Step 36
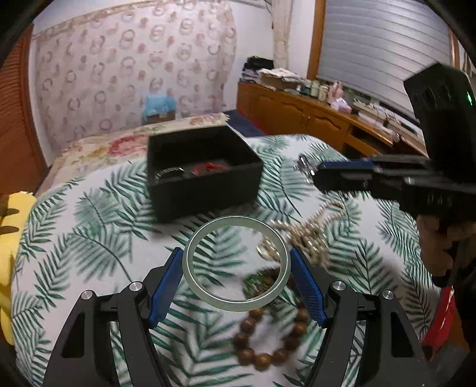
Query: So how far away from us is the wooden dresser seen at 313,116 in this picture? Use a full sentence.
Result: The photo places the wooden dresser seen at 313,116 at a depth of 1276 mm.
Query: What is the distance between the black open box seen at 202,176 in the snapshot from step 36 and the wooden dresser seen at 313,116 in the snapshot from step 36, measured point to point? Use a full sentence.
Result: The vector from the black open box seen at 202,176 in the snapshot from step 36 to the wooden dresser seen at 313,116 in the snapshot from step 36 has a length of 1440 mm.
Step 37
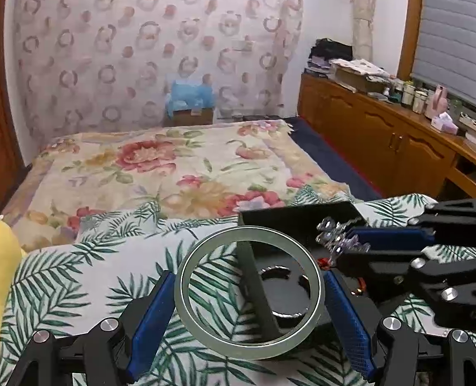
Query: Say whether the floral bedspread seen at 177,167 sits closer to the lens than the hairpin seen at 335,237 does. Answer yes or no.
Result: No.
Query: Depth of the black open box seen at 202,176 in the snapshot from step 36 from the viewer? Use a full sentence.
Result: The black open box seen at 202,176 in the snapshot from step 36 appears at a camera distance of 175 mm.
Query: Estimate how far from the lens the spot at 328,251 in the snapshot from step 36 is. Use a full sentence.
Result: The camera sees the spot at 328,251 in the snapshot from step 36 at a depth of 179 mm.
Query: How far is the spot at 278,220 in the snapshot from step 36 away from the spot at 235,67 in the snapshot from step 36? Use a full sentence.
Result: Measured in 3D, the distance from the spot at 278,220 in the snapshot from step 36 to the spot at 235,67 in the snapshot from step 36 is 2284 mm.
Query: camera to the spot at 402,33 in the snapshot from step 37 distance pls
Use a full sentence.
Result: Seen from the camera, the spot at 402,33 in the snapshot from step 37 lies at a depth of 1358 mm.
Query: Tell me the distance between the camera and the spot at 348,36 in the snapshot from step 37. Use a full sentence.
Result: Seen from the camera, the spot at 348,36 in the snapshot from step 37 lies at a depth of 1890 mm.
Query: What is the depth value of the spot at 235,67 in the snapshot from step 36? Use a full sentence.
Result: The camera is separated from the spot at 235,67 in the snapshot from step 36 by 1785 mm.
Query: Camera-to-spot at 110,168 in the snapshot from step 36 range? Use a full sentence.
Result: The camera's distance to the spot at 110,168 in the snapshot from step 36 comes out to 258 mm.
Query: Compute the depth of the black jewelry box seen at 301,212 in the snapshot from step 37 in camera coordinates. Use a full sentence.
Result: The z-distance from the camera to the black jewelry box seen at 301,212 in the snapshot from step 37 is 254 mm.
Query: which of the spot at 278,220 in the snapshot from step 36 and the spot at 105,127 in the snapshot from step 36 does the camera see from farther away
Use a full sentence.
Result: Between the spot at 278,220 in the snapshot from step 36 and the spot at 105,127 in the snapshot from step 36, the one lying at greater depth is the spot at 105,127 in the snapshot from step 36.
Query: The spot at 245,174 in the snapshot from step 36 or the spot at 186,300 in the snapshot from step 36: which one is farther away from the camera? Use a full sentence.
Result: For the spot at 245,174 in the snapshot from step 36 versus the spot at 186,300 in the snapshot from step 36, the deeper object is the spot at 245,174 in the snapshot from step 36.
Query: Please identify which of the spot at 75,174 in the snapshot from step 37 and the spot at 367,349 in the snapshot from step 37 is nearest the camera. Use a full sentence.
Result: The spot at 75,174 in the snapshot from step 37 and the spot at 367,349 in the snapshot from step 37 differ in depth, and the closer of them is the spot at 367,349 in the snapshot from step 37.
